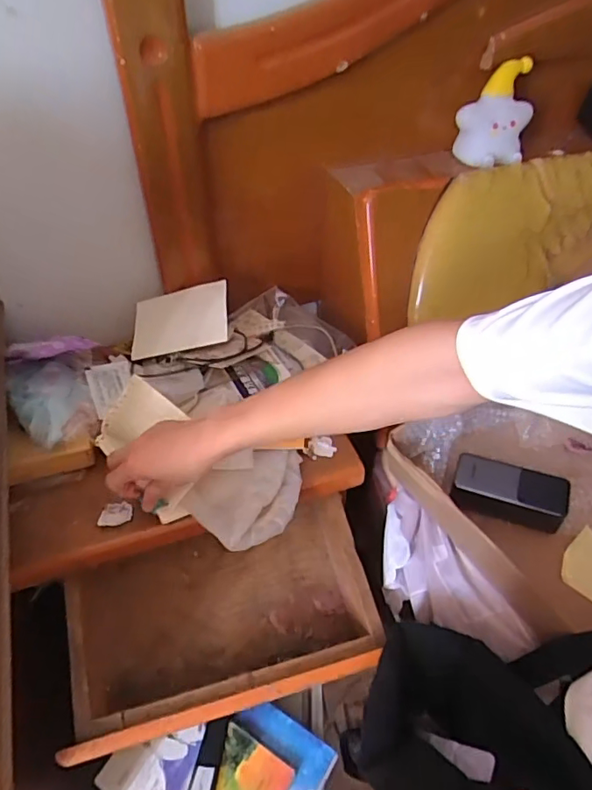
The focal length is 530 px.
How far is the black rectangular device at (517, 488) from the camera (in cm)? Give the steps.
Edge pixels: (453, 479), (568, 510)
Real size ~ 14.7 cm
Size in pixels = sqrt((568 - 453)**2 + (510 - 479)**2) = 119 px
Distance = focal length * real size / size in pixels = 530 * 14.7 / 119 = 65.5 cm
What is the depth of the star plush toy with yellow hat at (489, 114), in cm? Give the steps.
Edge pixels: (507, 60), (507, 164)
Real size ~ 14.4 cm
Size in pixels = 164 - 60 = 104 px
Distance = focal length * real size / size in pixels = 530 * 14.4 / 104 = 73.4 cm
